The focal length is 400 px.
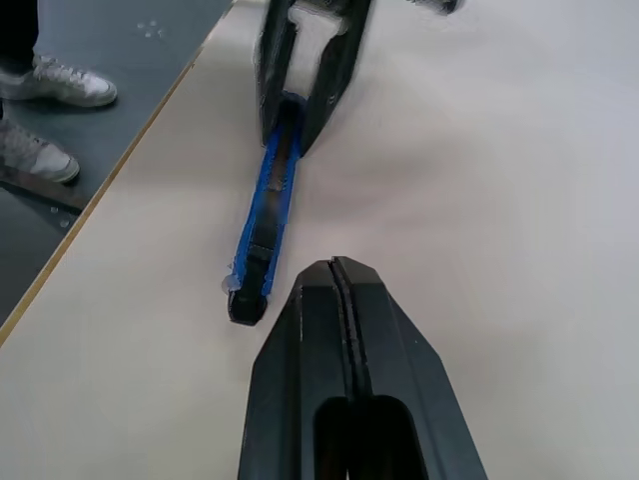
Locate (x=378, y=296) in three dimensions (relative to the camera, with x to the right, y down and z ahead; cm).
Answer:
(1.2, 1.1, 7.3)

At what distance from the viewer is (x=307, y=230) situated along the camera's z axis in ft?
0.52

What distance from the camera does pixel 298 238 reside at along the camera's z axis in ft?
0.51

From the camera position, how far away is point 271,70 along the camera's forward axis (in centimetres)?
15.8

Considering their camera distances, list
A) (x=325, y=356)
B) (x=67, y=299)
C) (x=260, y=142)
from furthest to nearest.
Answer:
(x=260, y=142) → (x=67, y=299) → (x=325, y=356)

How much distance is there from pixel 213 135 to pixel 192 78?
0.102 ft

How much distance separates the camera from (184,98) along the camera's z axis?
160 mm

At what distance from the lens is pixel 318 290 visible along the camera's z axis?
0.245 feet

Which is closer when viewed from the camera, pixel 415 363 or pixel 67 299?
pixel 415 363

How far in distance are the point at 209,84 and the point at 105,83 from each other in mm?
993

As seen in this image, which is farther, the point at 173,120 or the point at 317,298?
the point at 173,120

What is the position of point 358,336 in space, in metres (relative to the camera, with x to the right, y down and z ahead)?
(0.008, 0.016, 0.065)

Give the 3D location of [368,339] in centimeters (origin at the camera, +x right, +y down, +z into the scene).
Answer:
(0.9, 1.7, 6.4)

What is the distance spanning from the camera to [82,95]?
3.141 ft

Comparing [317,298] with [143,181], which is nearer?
[317,298]

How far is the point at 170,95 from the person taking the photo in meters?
0.16

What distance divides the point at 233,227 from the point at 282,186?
0.03 meters

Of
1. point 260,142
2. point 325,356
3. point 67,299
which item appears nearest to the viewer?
point 325,356

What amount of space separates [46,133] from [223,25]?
3.174ft

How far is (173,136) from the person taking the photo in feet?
0.50

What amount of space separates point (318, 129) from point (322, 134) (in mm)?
22

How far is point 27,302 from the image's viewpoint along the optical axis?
0.11 m
